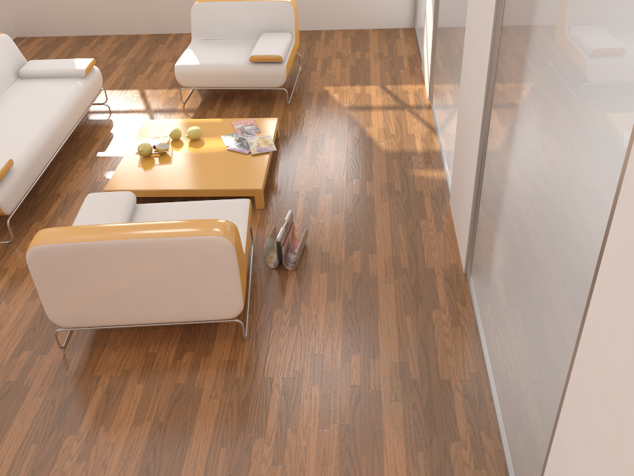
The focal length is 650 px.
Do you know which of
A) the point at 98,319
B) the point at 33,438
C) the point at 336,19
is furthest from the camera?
the point at 336,19

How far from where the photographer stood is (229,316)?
10.0ft

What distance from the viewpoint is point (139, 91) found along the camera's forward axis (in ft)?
18.8

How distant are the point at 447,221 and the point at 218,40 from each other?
286 cm

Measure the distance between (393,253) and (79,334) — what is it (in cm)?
172

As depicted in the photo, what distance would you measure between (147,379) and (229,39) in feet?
11.6

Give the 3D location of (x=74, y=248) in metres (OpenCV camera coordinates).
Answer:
(-1.03, 0.04, 2.79)

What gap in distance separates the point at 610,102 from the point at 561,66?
406 mm

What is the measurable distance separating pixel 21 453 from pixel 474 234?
229cm

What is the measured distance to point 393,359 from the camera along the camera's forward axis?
304 centimetres

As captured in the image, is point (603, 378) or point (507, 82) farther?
point (507, 82)

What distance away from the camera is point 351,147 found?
15.6 ft

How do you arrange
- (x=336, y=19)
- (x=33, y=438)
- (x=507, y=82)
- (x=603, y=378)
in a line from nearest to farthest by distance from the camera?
(x=603, y=378), (x=507, y=82), (x=33, y=438), (x=336, y=19)

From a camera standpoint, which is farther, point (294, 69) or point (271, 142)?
point (294, 69)

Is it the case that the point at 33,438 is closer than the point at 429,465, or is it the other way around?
the point at 429,465

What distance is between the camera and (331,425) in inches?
108

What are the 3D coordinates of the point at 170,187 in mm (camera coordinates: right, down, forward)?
(-914, -319, 4094)

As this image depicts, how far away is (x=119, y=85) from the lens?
5.87m

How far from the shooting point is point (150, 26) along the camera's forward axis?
694 cm

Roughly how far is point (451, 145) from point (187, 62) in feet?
7.76

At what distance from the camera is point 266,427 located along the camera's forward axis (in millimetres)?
2762

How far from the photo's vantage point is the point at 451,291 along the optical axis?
3418 mm

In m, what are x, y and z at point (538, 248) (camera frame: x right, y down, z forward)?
(0.72, 0.03, 2.12)
